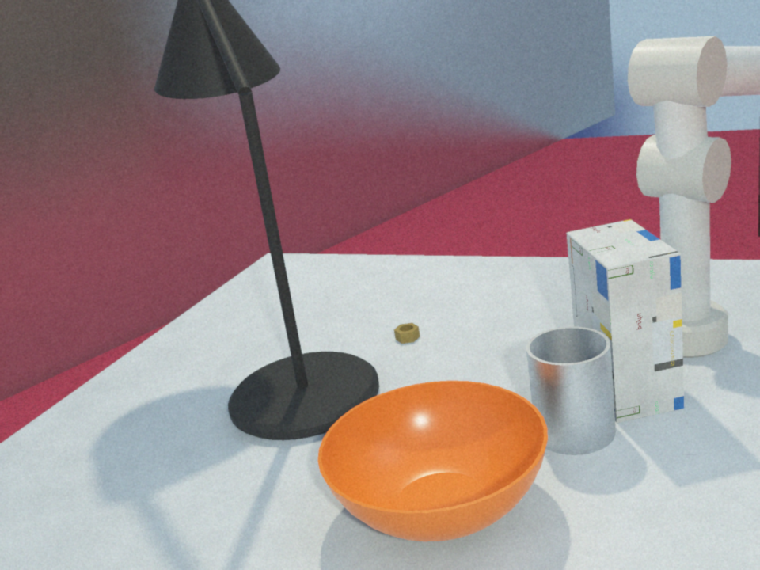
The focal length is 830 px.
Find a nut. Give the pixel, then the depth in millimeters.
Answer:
(407, 332), 963 millimeters

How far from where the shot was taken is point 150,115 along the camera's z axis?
3.248 meters

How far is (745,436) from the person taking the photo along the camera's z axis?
2.307 feet

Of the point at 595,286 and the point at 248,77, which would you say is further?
the point at 248,77

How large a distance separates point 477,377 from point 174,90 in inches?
16.86

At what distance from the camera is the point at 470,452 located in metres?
0.724

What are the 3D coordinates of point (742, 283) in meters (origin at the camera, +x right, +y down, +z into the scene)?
(0.427, -0.002, 0.973)

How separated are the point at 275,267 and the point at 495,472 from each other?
0.917 feet

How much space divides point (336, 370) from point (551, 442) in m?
0.265

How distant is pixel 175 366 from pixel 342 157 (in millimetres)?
3051

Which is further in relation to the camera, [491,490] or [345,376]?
[345,376]

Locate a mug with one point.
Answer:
(573, 388)

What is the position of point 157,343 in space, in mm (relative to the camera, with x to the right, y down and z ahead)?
(-291, 77, 1083)

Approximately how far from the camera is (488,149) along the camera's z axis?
4.734 meters

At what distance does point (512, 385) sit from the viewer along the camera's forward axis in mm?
843

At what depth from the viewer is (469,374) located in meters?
0.878

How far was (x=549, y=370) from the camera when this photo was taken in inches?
27.32

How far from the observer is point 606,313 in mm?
720

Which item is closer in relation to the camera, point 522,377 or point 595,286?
point 595,286
